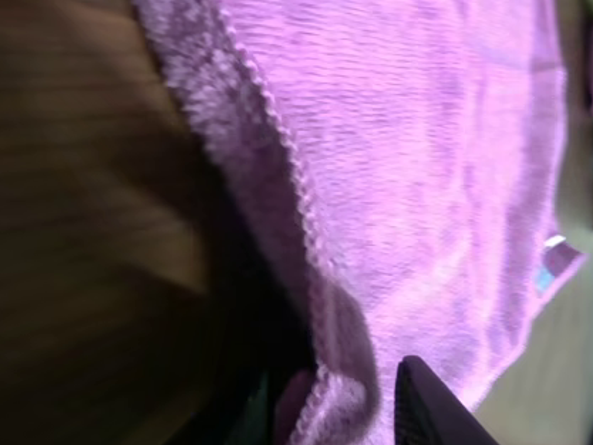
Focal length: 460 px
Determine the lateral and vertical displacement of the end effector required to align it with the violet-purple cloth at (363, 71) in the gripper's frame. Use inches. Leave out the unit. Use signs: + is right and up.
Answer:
0.4, 2.0
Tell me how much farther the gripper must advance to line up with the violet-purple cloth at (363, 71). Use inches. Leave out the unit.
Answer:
2.9
